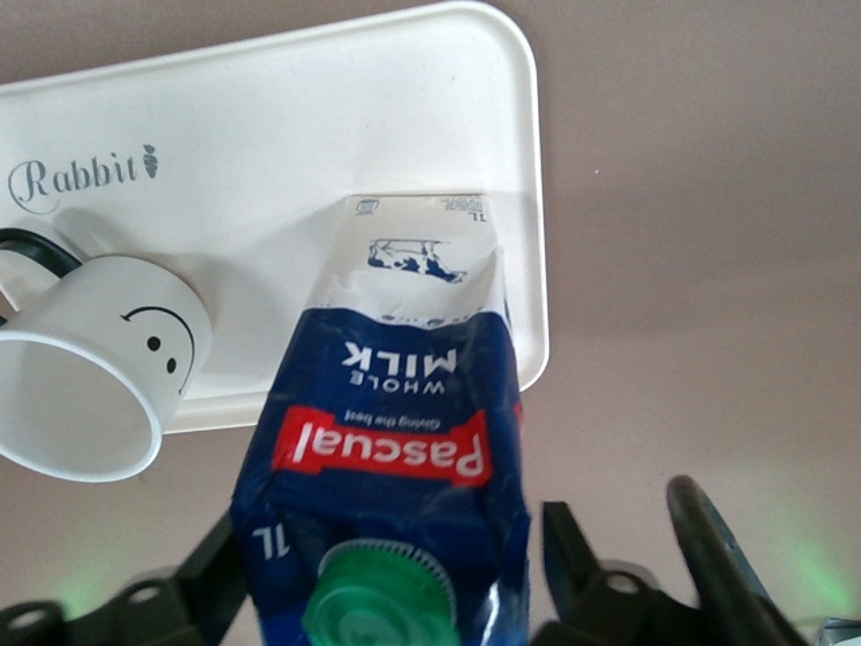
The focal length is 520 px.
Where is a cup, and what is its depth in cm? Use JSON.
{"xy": [94, 390], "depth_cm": 28.0}
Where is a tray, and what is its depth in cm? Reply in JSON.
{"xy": [271, 135], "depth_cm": 25.3}
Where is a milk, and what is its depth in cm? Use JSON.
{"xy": [392, 446], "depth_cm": 13.6}
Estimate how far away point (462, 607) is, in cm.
11.3
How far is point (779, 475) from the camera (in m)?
0.389
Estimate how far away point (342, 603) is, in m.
0.110
